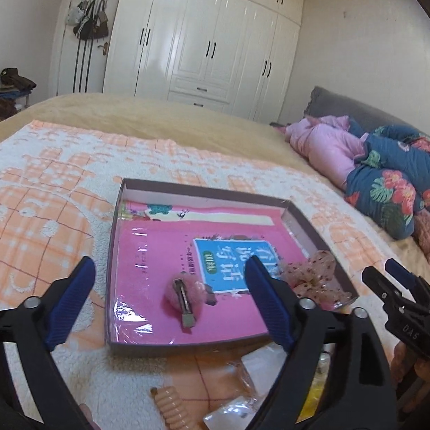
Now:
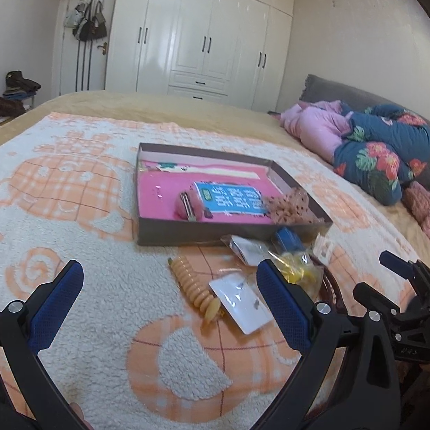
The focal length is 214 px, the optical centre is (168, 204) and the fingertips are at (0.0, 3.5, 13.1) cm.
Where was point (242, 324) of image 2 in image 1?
out of view
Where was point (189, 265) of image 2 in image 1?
[177, 395]
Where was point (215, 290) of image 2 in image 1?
[210, 426]
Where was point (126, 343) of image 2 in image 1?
out of view
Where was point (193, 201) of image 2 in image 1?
[191, 292]
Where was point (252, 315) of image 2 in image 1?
out of view
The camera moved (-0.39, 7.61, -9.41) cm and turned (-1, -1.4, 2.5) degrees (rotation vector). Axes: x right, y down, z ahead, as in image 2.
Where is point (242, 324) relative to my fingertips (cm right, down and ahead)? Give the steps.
Match in image 1: out of view, so can't triangulate
Depth ~ 15.2 cm
Right of the camera ~ 6.3 cm
Down from the camera ~ 10.1 cm
Offset = (right, down, depth) - fingertips = (6.3, 10.1, 15.2) - (0.0, 3.5, 13.1) = (6.3, 6.6, 2.1) cm
Would closing now pinch that exact spot? no
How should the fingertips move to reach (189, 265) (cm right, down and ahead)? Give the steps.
Match in image 1: (177, 395)
Lens distortion: too large to triangulate
Depth ~ 19.6 cm
Right of the camera ~ 1.9 cm
Down from the camera ~ 5.8 cm
Offset = (right, down, depth) - fingertips = (1.9, 5.8, 19.6) - (0.0, 3.5, 13.1) = (1.9, 2.3, 6.5) cm
Would closing now pinch that exact spot? no
